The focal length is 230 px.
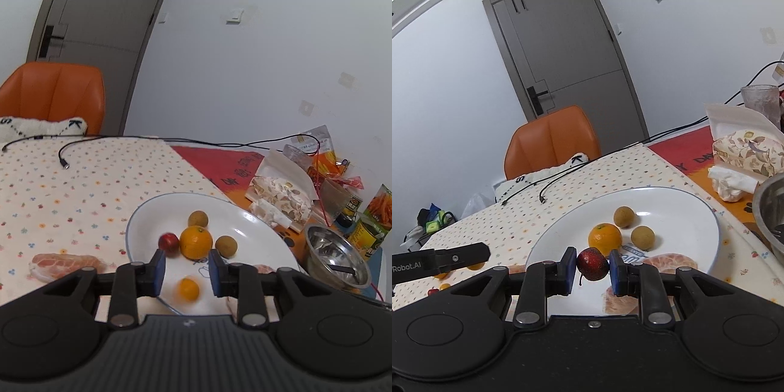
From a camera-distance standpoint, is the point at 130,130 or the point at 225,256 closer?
the point at 225,256

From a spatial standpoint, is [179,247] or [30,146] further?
[30,146]

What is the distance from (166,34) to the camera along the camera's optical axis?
1.270m

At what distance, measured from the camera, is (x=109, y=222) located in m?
0.269

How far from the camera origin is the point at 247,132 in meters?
0.954

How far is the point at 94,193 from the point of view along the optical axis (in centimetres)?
30.7

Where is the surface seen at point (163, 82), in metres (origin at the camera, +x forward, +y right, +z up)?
(1.347, -0.210, 0.753)

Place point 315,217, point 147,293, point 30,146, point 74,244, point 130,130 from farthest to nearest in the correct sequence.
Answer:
point 130,130, point 315,217, point 30,146, point 74,244, point 147,293

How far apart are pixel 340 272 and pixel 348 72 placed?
0.710m

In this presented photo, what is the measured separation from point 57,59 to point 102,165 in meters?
1.380

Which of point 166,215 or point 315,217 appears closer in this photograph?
point 166,215

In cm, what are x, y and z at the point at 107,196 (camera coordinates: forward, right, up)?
(31.3, -13.0, 0.0)

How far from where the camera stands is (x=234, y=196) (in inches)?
18.09

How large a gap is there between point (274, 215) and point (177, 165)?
23.5cm

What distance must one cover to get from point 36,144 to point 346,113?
0.919 metres

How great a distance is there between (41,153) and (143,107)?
51.89 inches

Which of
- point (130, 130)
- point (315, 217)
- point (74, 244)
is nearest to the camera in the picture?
point (74, 244)

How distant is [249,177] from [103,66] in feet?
4.752

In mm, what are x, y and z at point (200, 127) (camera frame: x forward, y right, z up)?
(1159, 23, 363)

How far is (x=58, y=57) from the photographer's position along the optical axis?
3.606ft

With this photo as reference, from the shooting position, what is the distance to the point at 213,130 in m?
1.092

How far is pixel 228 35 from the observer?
92.9 centimetres

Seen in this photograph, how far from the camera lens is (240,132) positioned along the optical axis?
977 mm
